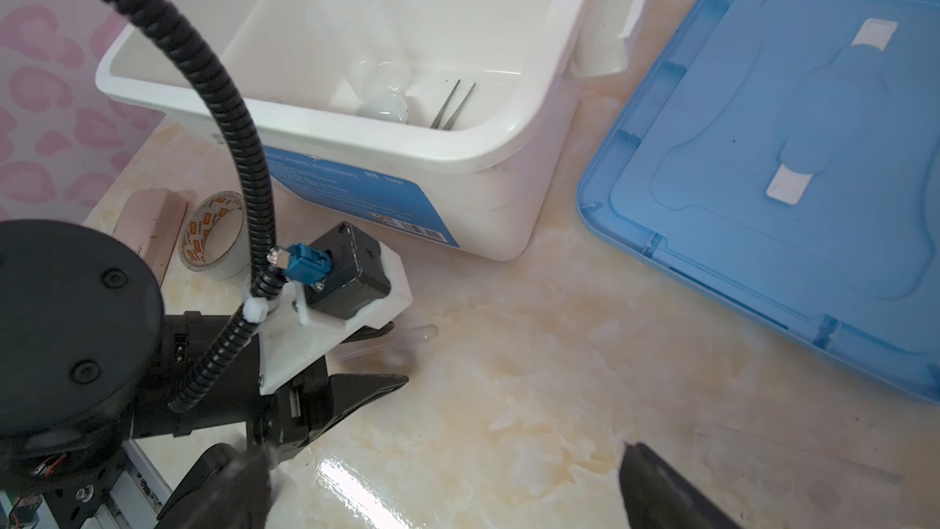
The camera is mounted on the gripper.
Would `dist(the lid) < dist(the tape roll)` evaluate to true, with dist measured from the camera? Yes
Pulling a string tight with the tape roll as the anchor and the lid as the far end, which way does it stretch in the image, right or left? Right
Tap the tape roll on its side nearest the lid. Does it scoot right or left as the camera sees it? Left
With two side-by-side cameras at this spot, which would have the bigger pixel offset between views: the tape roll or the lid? The lid
